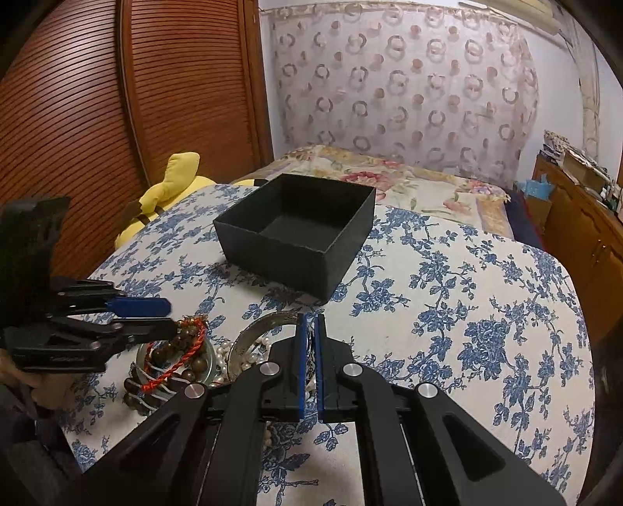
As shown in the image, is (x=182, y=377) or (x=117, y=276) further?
(x=117, y=276)

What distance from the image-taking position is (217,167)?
1060mm

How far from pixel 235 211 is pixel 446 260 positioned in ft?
0.785

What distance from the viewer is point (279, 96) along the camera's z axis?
1.871 meters

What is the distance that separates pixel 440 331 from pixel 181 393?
19.1 centimetres

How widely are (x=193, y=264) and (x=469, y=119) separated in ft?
6.845

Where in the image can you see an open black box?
(296, 238)

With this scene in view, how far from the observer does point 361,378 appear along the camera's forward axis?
0.237 feet

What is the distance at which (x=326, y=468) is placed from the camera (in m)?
0.109

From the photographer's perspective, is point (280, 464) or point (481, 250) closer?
point (280, 464)

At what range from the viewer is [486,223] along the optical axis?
0.779 m

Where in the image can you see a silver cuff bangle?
[253,334]

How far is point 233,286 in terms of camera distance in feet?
0.773

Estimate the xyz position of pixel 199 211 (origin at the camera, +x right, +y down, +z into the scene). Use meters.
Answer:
(-0.189, -0.088, 0.375)

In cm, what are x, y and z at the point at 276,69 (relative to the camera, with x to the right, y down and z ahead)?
(-31.3, -180.5, 168.3)

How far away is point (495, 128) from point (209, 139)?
202.1 centimetres

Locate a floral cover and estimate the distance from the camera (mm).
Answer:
[389, 182], 1072 mm

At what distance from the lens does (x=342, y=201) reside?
27.8 centimetres

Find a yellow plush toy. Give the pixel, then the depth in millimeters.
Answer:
(171, 182), 579 millimeters

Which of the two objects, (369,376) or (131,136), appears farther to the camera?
(131,136)

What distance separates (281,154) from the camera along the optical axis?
7.362 feet
